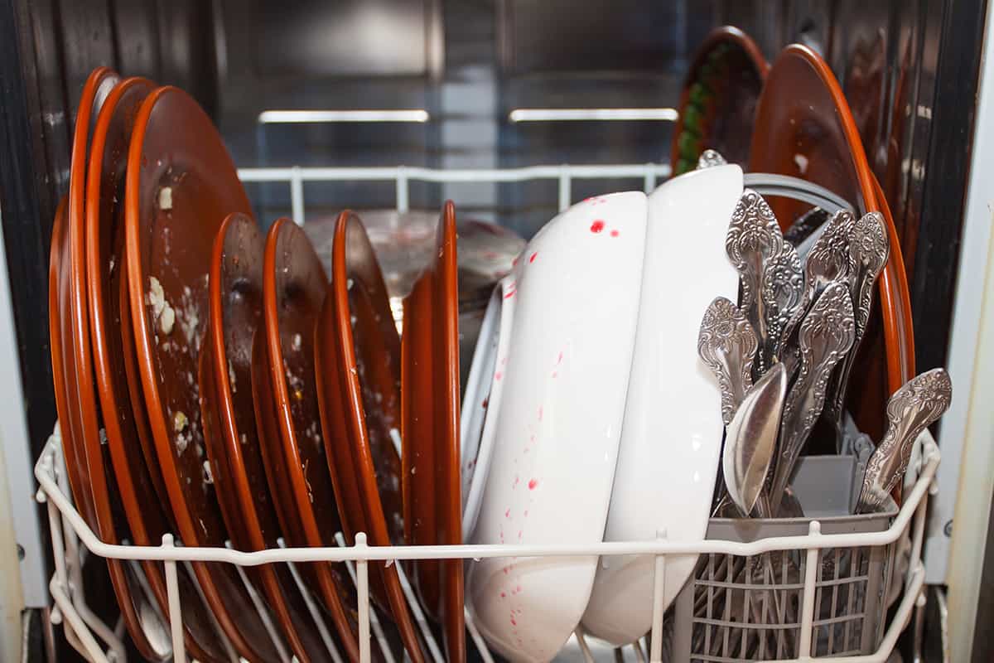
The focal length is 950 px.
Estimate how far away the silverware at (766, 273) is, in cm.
49.7
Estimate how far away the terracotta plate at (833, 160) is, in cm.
63.2
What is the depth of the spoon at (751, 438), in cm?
47.1
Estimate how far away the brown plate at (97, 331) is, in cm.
50.4
